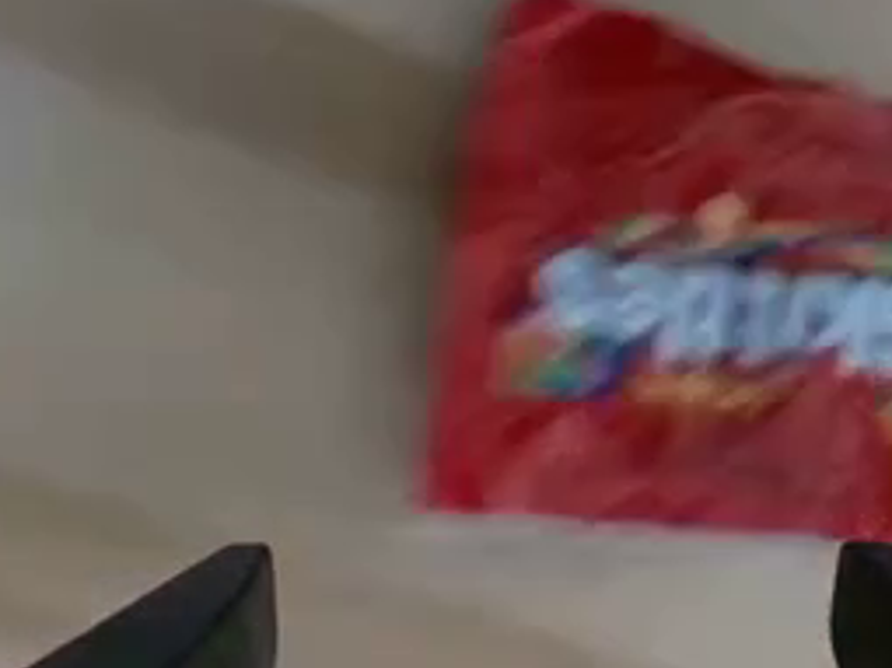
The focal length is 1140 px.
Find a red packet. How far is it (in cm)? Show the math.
Position in the image: (743, 236)
Endpoints: (647, 518), (785, 77)
Size in the image = √((785 − 647)² + (518 − 77)²) = 462 px
Real size ≈ 6.3 cm
Depth = focal length × real size / size in the image = 1140 × 6.3 / 462 = 15.5 cm
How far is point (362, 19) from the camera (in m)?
0.149
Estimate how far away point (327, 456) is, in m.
0.164
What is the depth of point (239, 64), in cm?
14.9
